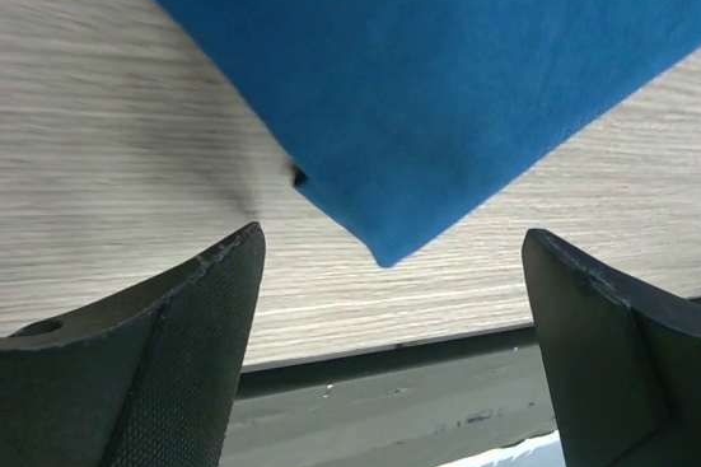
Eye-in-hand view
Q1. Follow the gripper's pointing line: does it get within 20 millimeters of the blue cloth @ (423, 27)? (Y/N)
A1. N

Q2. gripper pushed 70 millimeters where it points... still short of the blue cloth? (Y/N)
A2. N

